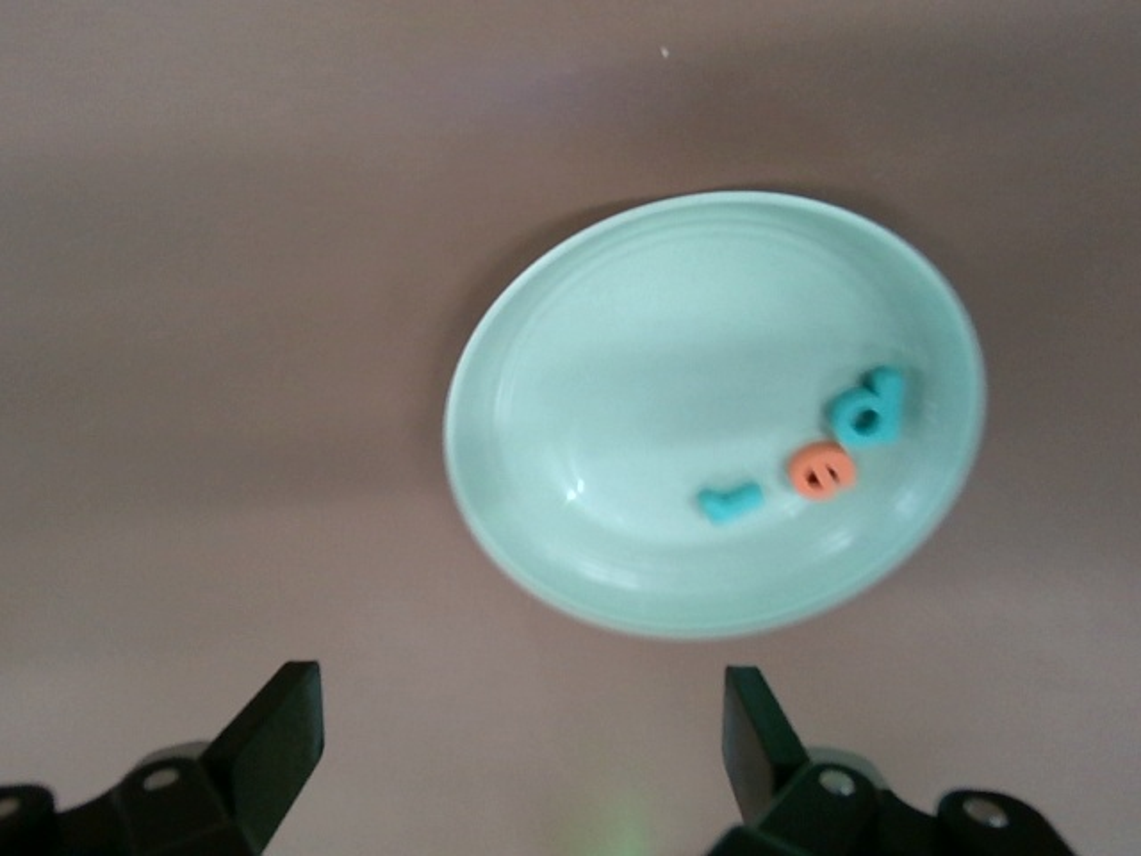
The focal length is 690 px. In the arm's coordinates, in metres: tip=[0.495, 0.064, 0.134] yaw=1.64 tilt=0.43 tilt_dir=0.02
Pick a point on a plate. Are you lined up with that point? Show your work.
Plate: at (699, 343)
Where the gripper would land: (551, 407)
Error right in the image ~ 0.057 m
Error up in the image ~ 0.028 m
Image right, in the arm's axes = (cos(yaw), sin(yaw)) = (cos(1.64), sin(1.64)) = (-0.069, 0.998)
Image up, in the arm's axes = (-sin(yaw), cos(yaw)) = (-0.998, -0.069)
Move = error right * image right + error up * image up = 0.057 * (-0.069, 0.998) + 0.028 * (-0.998, -0.069) = (-0.032, 0.055) m
New position = tip + move = (0.495, 0.064) + (-0.032, 0.055) = (0.463, 0.119) m
Length of the move = sqrt((-0.032)**2 + 0.055**2) = 0.064 m
Lined up (within 0.02 m)? 0.064 >= 0.02, so no
